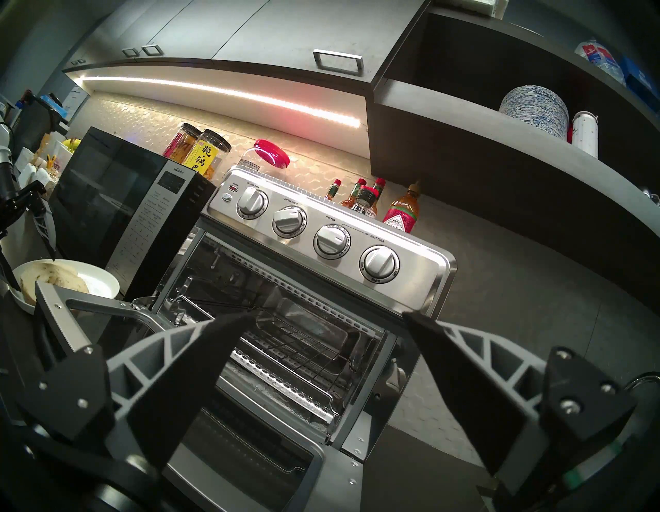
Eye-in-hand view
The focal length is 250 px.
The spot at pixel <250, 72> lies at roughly 22 inches from the camera.
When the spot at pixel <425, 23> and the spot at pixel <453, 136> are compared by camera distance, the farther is the spot at pixel <425, 23>.
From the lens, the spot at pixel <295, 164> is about 33 inches away.
